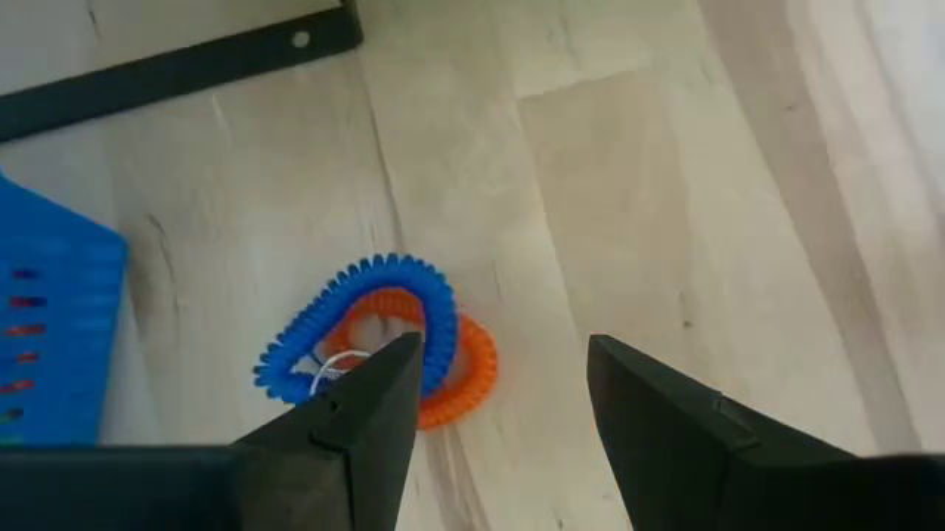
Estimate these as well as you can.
(1) In this wrist-cam shot, is the overlapping blue coil at (355, 332) on the left or the right side of the fingers?
Solution: Left.
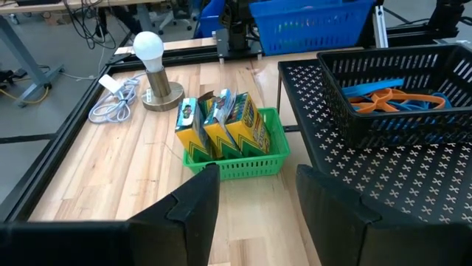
(2) In this wrist-cam shot, is the black bin at (399, 96) on the left or the right side of the fingers?
Solution: Right.
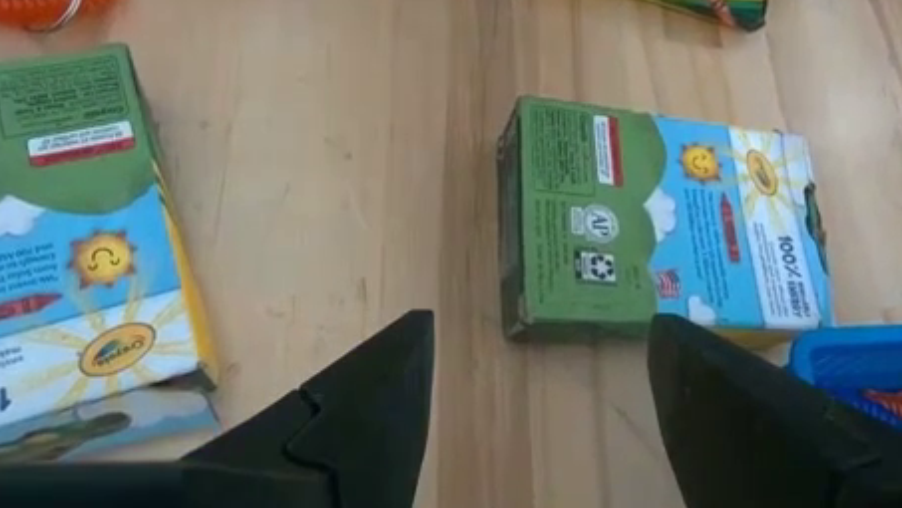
(3) In this wrist-cam shot, is the green-white box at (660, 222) on the left or the right side of the fingers?
Solution: Right.
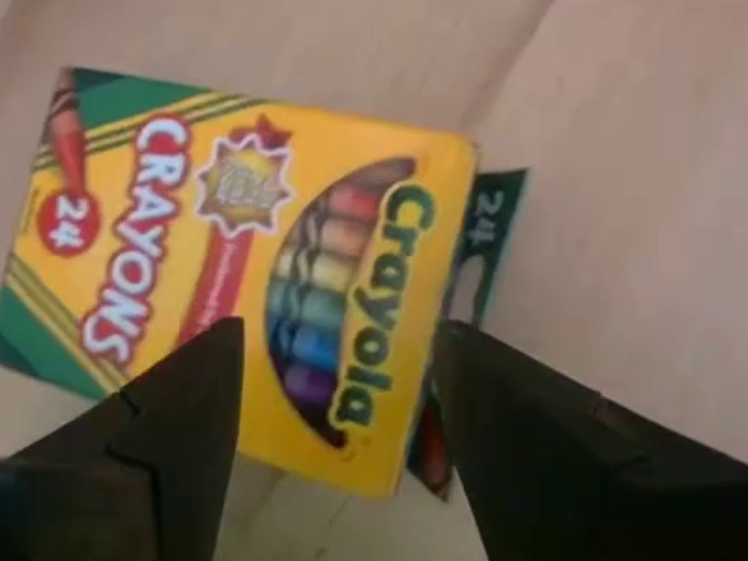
(4) In this wrist-cam shot, is the crayon box at (244, 302) on the left or the right side of the fingers?
Solution: Left.
